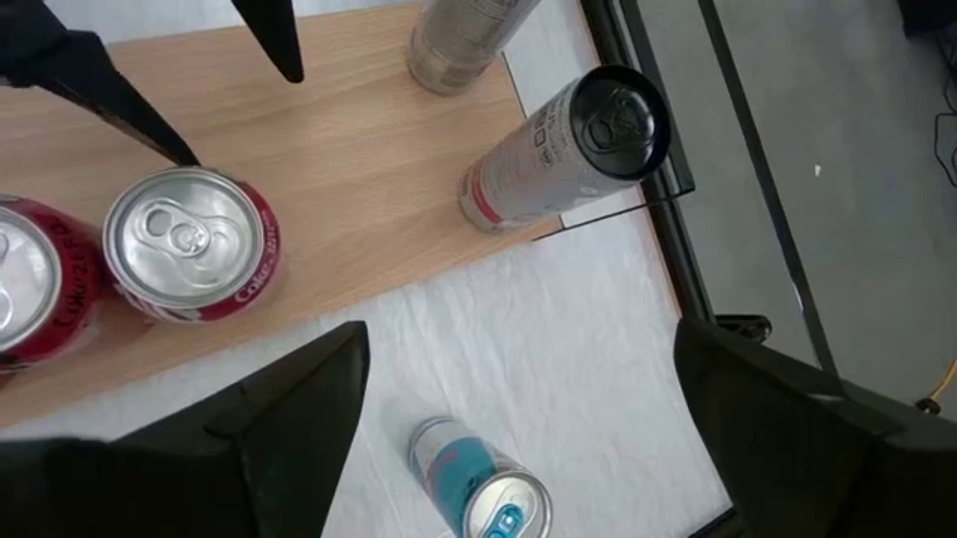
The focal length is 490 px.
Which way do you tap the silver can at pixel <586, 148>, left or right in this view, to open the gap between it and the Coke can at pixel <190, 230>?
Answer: right
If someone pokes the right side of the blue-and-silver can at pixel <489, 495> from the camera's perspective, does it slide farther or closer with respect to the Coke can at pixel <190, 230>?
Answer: closer
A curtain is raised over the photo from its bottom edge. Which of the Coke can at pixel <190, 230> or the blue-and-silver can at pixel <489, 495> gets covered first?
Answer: the blue-and-silver can
